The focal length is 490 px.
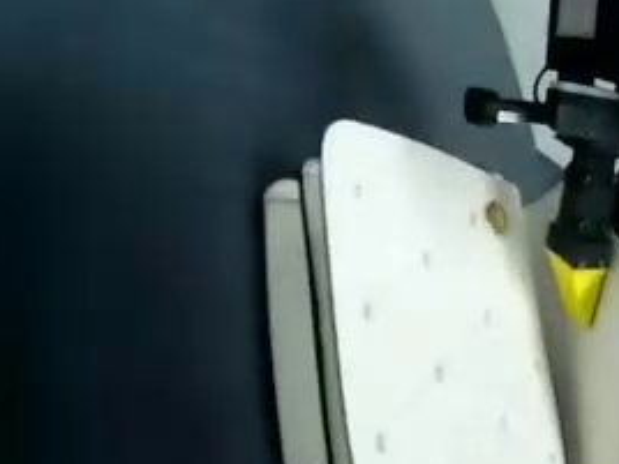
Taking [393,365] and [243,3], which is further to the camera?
[243,3]

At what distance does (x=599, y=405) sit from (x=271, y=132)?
212 millimetres

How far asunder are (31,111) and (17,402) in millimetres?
112

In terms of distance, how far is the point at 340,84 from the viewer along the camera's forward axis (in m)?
0.296

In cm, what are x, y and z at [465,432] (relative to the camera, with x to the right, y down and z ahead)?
(6.1, 7.8, 17.3)

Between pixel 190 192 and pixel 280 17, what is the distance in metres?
0.144

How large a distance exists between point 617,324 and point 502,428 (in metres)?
0.073

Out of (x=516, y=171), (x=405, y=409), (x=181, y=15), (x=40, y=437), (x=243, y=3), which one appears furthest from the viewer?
(x=516, y=171)

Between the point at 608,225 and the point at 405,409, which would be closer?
the point at 405,409

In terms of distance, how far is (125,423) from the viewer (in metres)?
0.155

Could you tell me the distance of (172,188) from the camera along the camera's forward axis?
203 mm

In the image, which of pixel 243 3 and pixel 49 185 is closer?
pixel 49 185

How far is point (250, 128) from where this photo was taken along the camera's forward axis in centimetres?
24.0

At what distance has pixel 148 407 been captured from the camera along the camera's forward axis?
0.532 ft

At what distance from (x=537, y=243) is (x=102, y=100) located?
22.9 cm

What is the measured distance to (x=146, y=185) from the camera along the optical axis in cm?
19.6

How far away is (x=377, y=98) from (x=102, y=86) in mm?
179

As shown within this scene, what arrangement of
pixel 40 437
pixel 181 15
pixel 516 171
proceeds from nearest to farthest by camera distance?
1. pixel 40 437
2. pixel 181 15
3. pixel 516 171

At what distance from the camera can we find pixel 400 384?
16.5 cm

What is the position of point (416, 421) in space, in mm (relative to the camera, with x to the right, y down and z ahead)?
(38, 67, 163)

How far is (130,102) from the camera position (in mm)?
204

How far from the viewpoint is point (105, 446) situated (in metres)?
0.147

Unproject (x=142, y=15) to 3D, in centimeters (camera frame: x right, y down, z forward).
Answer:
(-8.7, -11.4, 22.5)
